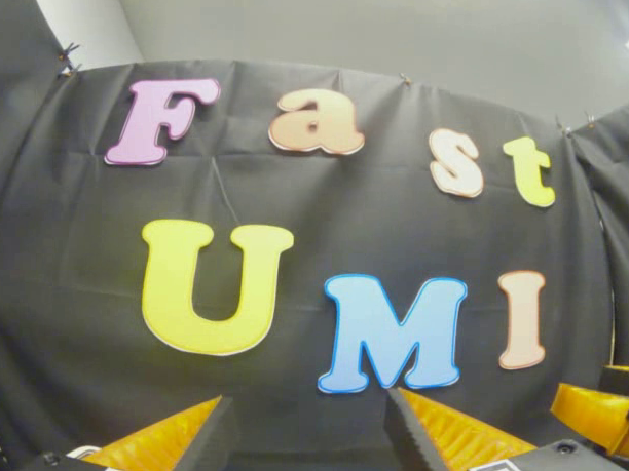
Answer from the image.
So how far away from us is the spot at <128, 468> in this picture?
[A] 192 mm [B] 112 mm [C] 65 mm
C
Need to know the nearer one: the spot at <359, 361> or the spot at <426, 235>.
[A] the spot at <426, 235> [B] the spot at <359, 361>
B
closest to cam between the spot at <278, 253> and the spot at <281, 55>?
[A] the spot at <281, 55> [B] the spot at <278, 253>
B
Which of the spot at <146, 214> and the spot at <194, 23> is at the greater distance from the camera?
[A] the spot at <194, 23> [B] the spot at <146, 214>
A
